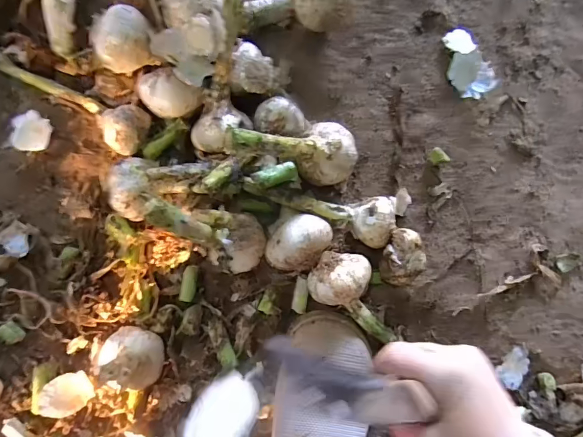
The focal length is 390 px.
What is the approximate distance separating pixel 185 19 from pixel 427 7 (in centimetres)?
25.4

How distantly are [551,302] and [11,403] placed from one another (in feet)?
1.80

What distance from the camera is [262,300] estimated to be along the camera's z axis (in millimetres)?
386

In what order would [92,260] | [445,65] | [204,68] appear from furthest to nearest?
[445,65] > [92,260] > [204,68]

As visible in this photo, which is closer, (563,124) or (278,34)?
(278,34)

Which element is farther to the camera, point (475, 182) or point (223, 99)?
point (475, 182)

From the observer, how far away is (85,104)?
1.201 ft

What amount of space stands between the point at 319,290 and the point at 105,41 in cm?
28.3

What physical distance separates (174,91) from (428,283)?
0.31m

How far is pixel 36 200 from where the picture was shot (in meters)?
0.37

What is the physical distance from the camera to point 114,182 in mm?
332

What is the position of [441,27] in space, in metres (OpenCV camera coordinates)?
(0.160, -0.203, 0.418)

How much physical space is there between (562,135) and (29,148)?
0.55m

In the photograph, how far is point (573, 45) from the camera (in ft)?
1.46

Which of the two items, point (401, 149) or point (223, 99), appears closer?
point (223, 99)

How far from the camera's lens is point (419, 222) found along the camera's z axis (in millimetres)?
406

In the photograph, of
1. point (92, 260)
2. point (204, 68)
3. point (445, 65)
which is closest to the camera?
point (204, 68)

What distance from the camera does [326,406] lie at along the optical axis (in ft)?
0.59

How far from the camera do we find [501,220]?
0.41 metres

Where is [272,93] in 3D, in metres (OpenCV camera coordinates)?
(-0.018, -0.115, 0.362)

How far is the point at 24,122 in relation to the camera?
363 mm

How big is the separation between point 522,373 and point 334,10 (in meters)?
0.41

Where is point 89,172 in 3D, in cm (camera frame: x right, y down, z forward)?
(-19.4, -4.4, 37.7)
